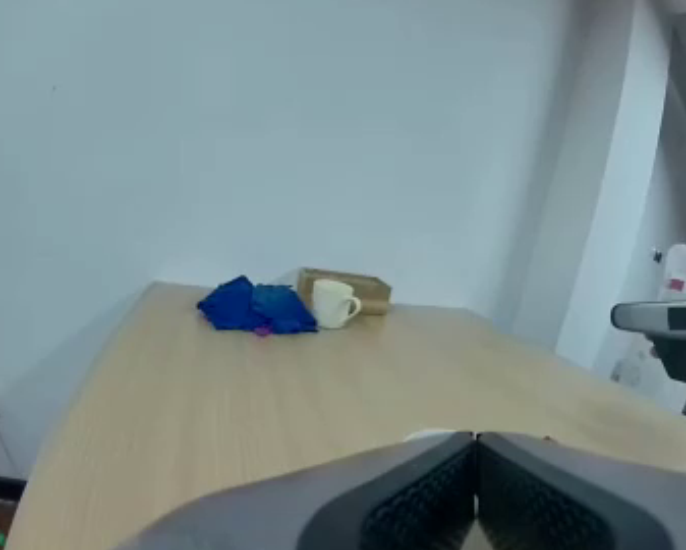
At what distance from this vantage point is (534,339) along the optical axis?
925 millimetres

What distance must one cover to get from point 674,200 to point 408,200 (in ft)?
6.957

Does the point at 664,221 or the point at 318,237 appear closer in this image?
the point at 318,237

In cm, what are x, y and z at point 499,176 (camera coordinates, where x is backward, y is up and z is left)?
(-88.8, 33.5, -49.5)

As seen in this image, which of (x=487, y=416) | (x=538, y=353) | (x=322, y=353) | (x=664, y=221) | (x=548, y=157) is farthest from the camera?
(x=664, y=221)

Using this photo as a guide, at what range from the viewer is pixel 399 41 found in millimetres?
733

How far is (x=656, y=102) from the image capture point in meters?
0.712

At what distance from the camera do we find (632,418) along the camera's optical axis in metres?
0.362

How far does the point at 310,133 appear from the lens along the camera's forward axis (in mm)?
757

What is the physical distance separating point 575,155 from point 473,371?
0.916 m

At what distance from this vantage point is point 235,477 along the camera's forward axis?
26.9 cm

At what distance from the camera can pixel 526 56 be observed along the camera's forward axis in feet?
2.632

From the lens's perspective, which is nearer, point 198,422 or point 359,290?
point 198,422

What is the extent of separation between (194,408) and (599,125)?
133.1 centimetres

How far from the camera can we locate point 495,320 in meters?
1.000

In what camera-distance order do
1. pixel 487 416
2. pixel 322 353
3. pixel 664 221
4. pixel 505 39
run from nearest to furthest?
pixel 487 416 < pixel 322 353 < pixel 505 39 < pixel 664 221

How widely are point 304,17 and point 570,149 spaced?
0.983m

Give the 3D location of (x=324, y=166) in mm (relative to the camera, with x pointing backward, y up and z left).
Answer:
(-782, 272, 55)

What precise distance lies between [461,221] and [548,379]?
0.551 metres

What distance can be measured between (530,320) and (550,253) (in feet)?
0.861

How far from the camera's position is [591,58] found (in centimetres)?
79.7

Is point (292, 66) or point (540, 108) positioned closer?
point (292, 66)

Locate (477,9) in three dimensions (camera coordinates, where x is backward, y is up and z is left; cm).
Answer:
(-73.8, 86.9, -35.1)
